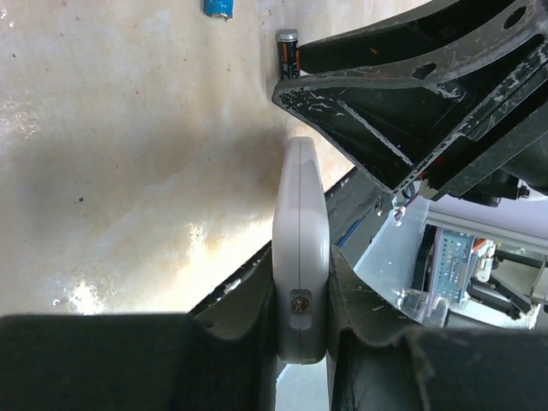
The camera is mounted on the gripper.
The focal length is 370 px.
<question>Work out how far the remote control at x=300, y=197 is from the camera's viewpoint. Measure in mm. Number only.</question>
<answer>114</answer>
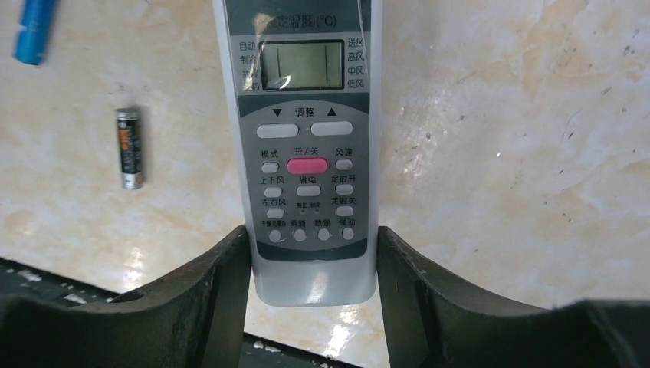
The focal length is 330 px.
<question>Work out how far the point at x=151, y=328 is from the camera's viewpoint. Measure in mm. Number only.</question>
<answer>55</answer>
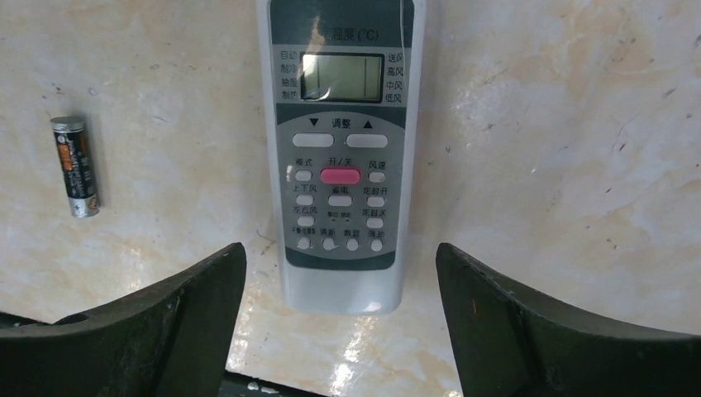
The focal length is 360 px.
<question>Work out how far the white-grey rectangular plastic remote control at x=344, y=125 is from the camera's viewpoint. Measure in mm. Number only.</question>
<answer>125</answer>
